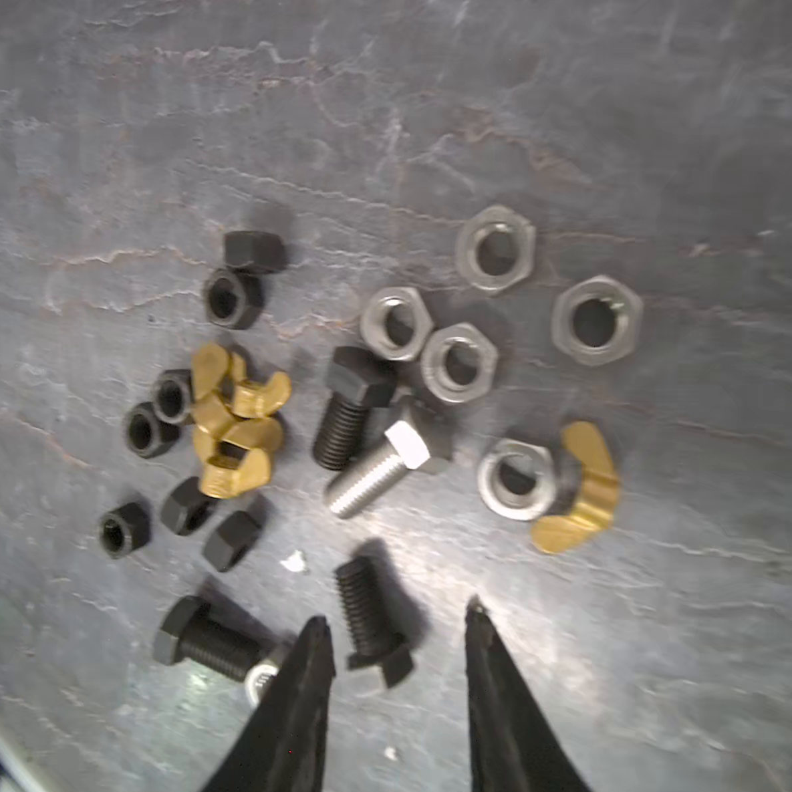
- Set the gripper width for the silver nut at <621, 302>: how wide is it?
- 26 millimeters
- From the camera, how far is the silver screw at <416, 446>?
1) 145 millimeters
2) 87 millimeters
- 1
- which one is more distant the black screw at <198, 639> or the silver nut at <621, 302>
1) the black screw
2) the silver nut
- 1
